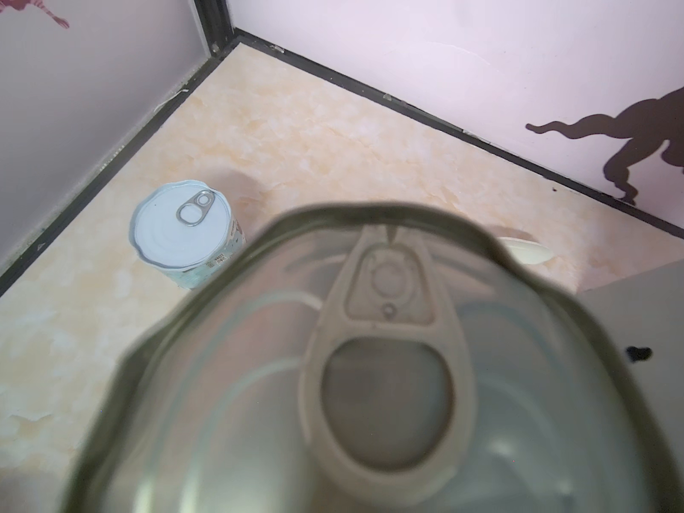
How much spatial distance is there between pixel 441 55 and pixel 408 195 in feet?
0.57

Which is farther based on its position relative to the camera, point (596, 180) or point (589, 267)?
point (596, 180)

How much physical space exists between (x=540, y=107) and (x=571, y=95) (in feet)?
0.11

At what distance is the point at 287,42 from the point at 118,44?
204 millimetres

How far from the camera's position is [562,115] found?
34.3 cm

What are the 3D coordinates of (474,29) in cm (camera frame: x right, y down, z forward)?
(15.3, -24.4, 30.9)

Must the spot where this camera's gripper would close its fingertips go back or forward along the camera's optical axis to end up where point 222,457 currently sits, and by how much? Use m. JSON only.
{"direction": "back", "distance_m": 0.028}

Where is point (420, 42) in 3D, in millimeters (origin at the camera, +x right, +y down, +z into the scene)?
(99, -250, 341)

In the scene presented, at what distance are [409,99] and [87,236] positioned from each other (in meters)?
0.41

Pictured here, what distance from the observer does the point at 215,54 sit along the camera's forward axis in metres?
0.42

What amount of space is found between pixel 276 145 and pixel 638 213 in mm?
501

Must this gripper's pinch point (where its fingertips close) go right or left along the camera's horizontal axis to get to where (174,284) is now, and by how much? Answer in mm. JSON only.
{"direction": "left", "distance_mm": 160}

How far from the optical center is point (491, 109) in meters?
0.37

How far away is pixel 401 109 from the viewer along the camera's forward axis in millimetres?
401

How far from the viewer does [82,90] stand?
31.4 centimetres

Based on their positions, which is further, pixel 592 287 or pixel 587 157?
pixel 587 157

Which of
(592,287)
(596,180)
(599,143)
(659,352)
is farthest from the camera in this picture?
(596,180)

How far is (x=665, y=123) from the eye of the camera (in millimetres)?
307

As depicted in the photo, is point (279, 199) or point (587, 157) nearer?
point (279, 199)

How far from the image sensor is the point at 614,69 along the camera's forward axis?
11.32 inches

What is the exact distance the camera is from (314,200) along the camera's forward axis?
0.32m

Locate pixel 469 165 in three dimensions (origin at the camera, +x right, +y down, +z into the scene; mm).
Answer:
(167, -112, 361)

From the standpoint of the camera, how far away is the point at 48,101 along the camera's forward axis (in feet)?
0.96

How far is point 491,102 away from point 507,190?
0.376 ft

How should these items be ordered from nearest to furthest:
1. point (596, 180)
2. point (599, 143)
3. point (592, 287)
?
point (592, 287) → point (599, 143) → point (596, 180)

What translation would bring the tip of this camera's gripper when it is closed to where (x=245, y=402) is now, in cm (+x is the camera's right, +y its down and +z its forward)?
(-3.6, -0.2, 0.1)

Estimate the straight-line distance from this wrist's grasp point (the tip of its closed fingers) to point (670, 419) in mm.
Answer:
243
